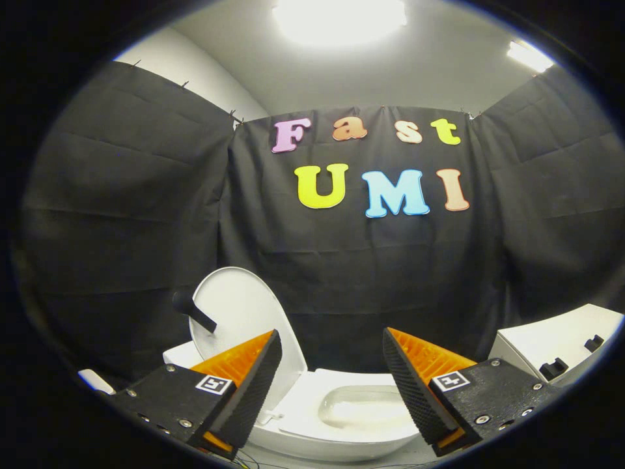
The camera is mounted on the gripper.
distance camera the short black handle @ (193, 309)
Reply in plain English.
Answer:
The distance from the camera to the short black handle @ (193, 309) is 29.9 centimeters.
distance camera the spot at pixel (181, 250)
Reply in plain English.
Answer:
The distance from the camera to the spot at pixel (181, 250) is 93.4 centimeters.
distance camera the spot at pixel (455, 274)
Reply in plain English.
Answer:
The distance from the camera to the spot at pixel (455, 274) is 98.9 centimeters.
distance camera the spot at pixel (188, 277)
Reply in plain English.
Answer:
The distance from the camera to the spot at pixel (188, 277) is 94.5 centimeters.
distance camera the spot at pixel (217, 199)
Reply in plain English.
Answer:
The distance from the camera to the spot at pixel (217, 199) is 117.6 centimeters.
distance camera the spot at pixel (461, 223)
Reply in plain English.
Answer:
The distance from the camera to the spot at pixel (461, 223) is 101.5 centimeters.
